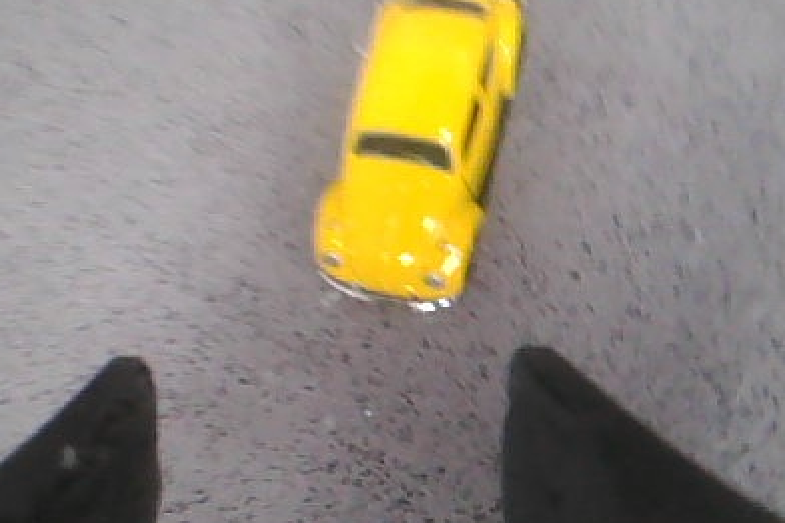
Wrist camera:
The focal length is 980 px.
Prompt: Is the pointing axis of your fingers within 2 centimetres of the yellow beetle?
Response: nope

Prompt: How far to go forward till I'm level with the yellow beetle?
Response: 16.8 centimetres

